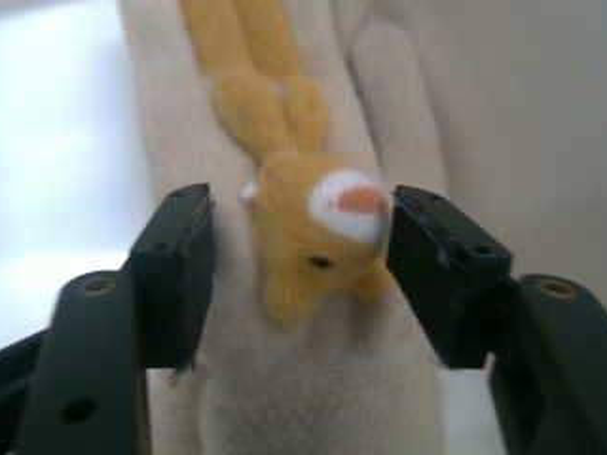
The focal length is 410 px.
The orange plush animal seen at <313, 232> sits 0.089 m from the camera.
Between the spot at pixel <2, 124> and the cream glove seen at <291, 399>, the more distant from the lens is the spot at pixel <2, 124>.
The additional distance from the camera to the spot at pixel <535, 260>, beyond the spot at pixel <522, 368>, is 0.097 m.
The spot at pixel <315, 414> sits 0.091 m from the camera.
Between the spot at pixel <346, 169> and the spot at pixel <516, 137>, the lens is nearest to the spot at pixel <346, 169>.
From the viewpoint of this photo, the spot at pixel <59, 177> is 0.143 m away.
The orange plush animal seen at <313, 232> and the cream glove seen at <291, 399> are 0.037 m apart.
